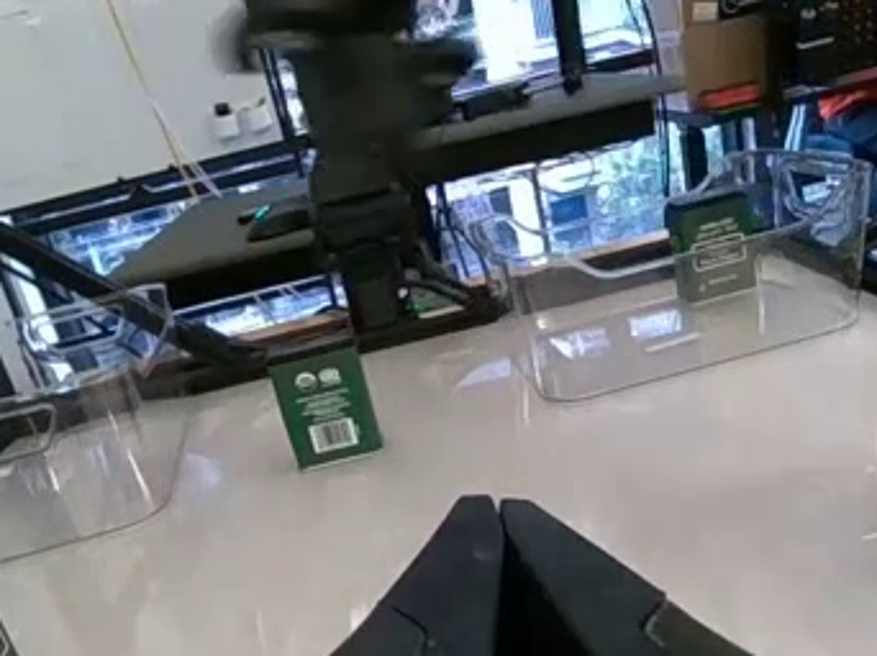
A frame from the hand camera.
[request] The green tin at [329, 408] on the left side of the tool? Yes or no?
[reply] yes
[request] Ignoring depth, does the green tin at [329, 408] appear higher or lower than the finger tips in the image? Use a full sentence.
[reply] The green tin at [329, 408] is higher in the image.
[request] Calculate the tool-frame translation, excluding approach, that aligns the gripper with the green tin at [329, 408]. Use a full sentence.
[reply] The sideways and vertical offset from the gripper's axis to the green tin at [329, 408] is 7 centimeters left and 14 centimeters down.
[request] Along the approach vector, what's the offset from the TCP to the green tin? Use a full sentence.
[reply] Along the gripper's pointing direction, the green tin lies ahead of the fingertips by 40 centimeters.
